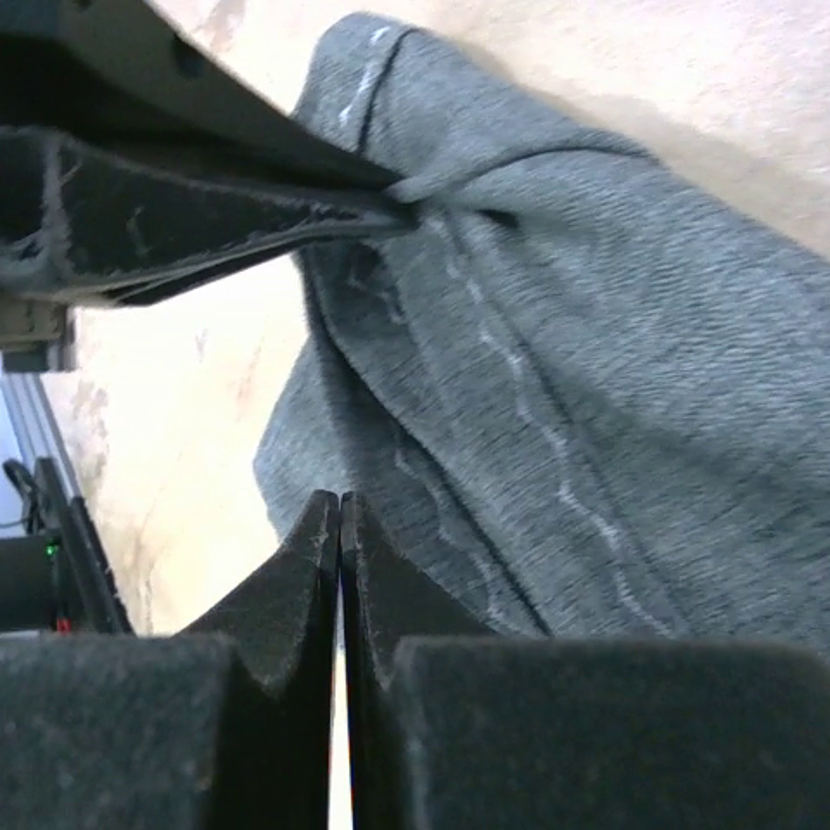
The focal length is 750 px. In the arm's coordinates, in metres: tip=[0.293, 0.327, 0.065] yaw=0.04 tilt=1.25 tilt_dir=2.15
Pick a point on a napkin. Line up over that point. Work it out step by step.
Napkin: at (708, 450)
Where the gripper would land: (482, 499)
Gap right in the picture ≈ 0.052 m
Gap up in the picture ≈ 0.010 m
Picture right, in the arm's axes = (cos(yaw), sin(yaw)) = (cos(0.04), sin(0.04)) = (0.999, 0.040)
Picture up, in the arm's axes = (-sin(yaw), cos(yaw)) = (-0.040, 0.999)
Move = gap right * picture right + gap up * picture up = 0.052 * (0.999, 0.040) + 0.010 * (-0.040, 0.999) = (0.052, 0.012) m
Goal = tip + move = (0.293, 0.327) + (0.052, 0.012) = (0.345, 0.339) m
Length of the move = sqrt(0.052^2 + 0.012^2) = 0.053 m
Lined up already (within 0.02 m)? 0.053 >= 0.02, so no
